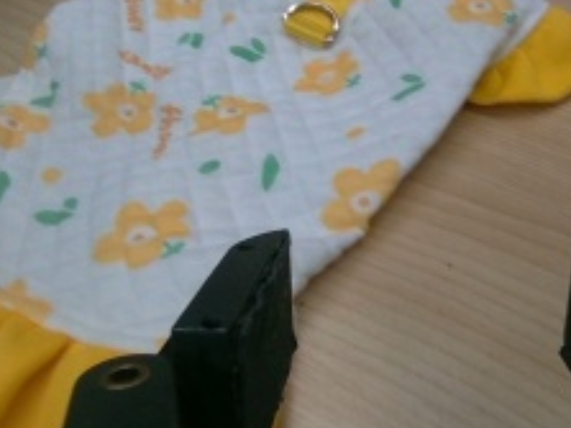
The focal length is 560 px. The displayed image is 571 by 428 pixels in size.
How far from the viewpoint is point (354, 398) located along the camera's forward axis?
15.0 centimetres

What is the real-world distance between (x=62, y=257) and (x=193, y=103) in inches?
3.12

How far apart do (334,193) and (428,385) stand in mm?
69

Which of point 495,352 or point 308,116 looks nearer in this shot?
point 495,352

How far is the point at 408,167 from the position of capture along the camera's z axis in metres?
0.187

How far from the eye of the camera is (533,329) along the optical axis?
150 mm

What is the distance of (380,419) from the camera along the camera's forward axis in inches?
5.69

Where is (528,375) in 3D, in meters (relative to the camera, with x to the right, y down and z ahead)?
(0.066, 0.044, 0.142)

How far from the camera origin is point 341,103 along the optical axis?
217 millimetres

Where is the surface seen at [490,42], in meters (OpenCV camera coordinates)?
(0.079, -0.067, 0.208)

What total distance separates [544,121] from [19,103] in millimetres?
212

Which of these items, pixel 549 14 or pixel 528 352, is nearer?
pixel 528 352

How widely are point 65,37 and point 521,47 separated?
196 mm

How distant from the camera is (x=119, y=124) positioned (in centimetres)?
23.4

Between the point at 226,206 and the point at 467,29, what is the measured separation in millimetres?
117

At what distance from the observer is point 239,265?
0.090m

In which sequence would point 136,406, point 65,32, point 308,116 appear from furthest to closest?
1. point 65,32
2. point 308,116
3. point 136,406

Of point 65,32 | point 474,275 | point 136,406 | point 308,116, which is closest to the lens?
point 136,406

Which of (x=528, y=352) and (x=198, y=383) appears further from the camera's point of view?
(x=528, y=352)

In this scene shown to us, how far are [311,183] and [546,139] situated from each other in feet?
0.300

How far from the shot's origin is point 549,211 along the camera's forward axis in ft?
0.579

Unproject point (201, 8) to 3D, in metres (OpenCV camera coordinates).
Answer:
(-0.038, -0.095, 0.274)

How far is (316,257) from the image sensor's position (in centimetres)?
17.4
